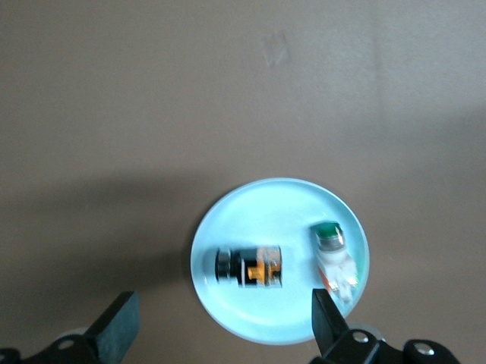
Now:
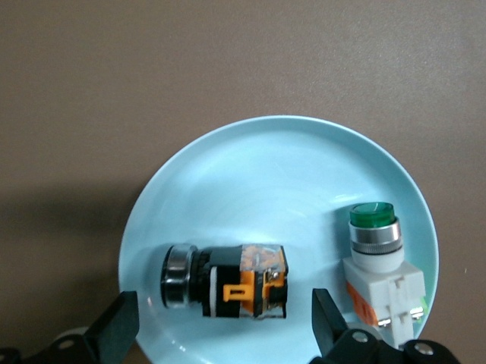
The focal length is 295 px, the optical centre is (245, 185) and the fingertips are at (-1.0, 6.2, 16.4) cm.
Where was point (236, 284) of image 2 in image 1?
[255, 270]
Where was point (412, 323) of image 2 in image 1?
[350, 288]
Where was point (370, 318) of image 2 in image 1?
[328, 287]
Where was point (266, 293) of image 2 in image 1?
[271, 274]
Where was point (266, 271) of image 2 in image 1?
[271, 263]
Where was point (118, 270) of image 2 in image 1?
[190, 261]
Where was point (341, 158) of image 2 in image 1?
[311, 196]
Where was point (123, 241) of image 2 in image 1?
[192, 248]
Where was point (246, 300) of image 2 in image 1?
[260, 278]
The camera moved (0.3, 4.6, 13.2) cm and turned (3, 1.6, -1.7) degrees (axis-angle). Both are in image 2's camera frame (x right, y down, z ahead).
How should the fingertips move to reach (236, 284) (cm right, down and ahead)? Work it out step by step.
Match in image 1: (255, 270)
Lens distortion: small
With the camera's turn undone = (255, 270) rotated by (-3, -1.6, 1.7) degrees = (244, 287)
Parallax in x = 244 - 236 = 8 px, too small to triangulate
Depth by eye ~ 15.1 cm
Right of the camera = (x - centre x) * depth / focal length = (236 - 245) * 15.1 / 295 = -0.5 cm
Down from the camera = (y - centre y) * depth / focal length = (284 - 185) * 15.1 / 295 = 5.1 cm
Offset = (right, down, depth) - fingertips = (-0.5, 5.1, 15.1) - (-1.0, 6.2, 16.4) = (0.5, -1.1, -1.3) cm
Between the fingers? maybe
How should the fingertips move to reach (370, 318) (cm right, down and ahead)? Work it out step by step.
Match in image 1: (328, 287)
Lens distortion: small
With the camera's turn undone = (328, 287) rotated by (-3, -1.6, 1.7) degrees = (317, 306)
Parallax in x = 317 - 370 = -53 px
Pixels from centre = 317 - 245 = 72 px
Depth = (focal length * move right - pixels from centre * move ahead) / parallax = (295 * 0.3 - 72 * 13.2) / (-53) = (88.5 - 950.4) / (-53) = -861.9 / (-53) = 16.3 cm
Right of the camera ~ 7.0 cm
Down from the camera ~ 7.5 cm
Offset = (right, down, depth) - fingertips = (7.0, 7.5, 16.3) - (-1.0, 6.2, 16.4) = (8.0, 1.3, -0.1) cm
Between the fingers? no
